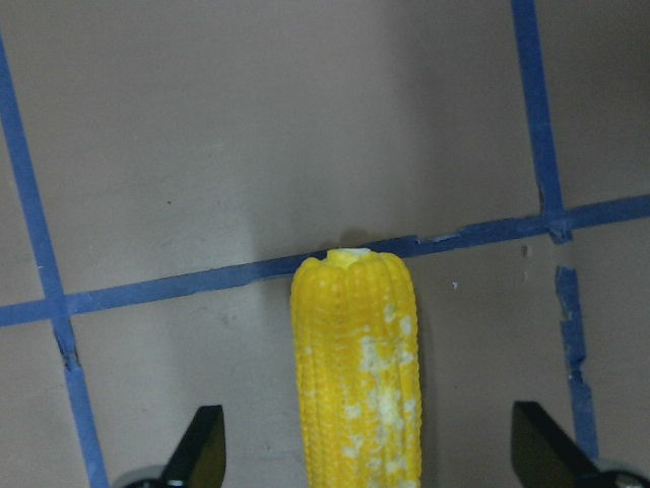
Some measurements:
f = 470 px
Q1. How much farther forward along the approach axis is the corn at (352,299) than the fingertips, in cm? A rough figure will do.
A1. About 2 cm

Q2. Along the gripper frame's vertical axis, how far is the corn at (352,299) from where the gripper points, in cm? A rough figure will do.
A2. Up by 4 cm

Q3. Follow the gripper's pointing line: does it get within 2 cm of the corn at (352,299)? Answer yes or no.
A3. No

